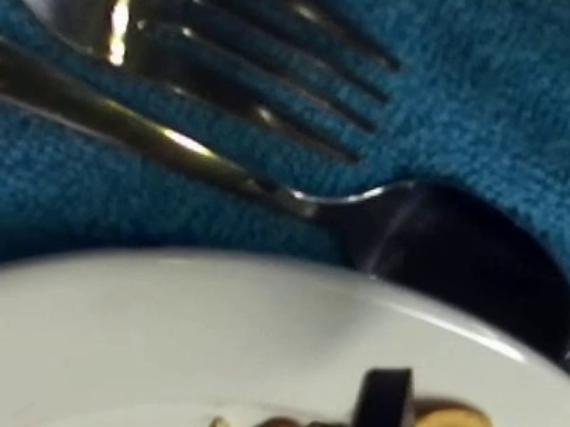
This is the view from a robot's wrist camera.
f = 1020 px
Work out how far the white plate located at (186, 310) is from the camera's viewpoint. 185 mm
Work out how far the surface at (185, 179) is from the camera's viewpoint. 189 mm
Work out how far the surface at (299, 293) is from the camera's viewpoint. 183 mm
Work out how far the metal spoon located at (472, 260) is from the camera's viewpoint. 190 mm
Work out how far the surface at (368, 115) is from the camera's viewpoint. 183 mm
